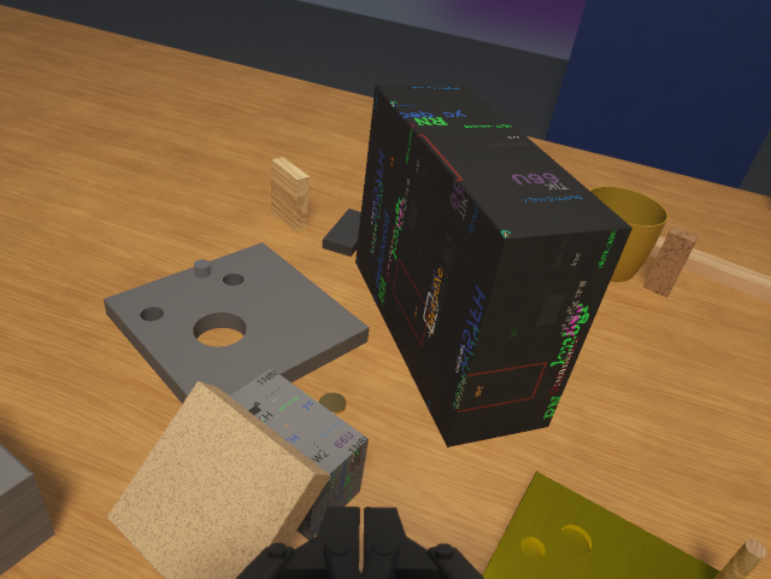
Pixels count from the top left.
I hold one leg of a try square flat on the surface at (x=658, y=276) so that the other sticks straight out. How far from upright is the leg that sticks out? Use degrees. Approx. 90°.
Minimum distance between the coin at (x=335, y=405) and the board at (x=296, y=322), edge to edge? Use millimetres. Approx. 23 millimetres.
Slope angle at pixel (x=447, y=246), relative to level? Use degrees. Approx. 90°.
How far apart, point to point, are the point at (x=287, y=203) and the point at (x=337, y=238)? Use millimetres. Approx. 58 millimetres.
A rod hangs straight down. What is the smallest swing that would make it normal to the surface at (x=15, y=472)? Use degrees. Approx. 1°.
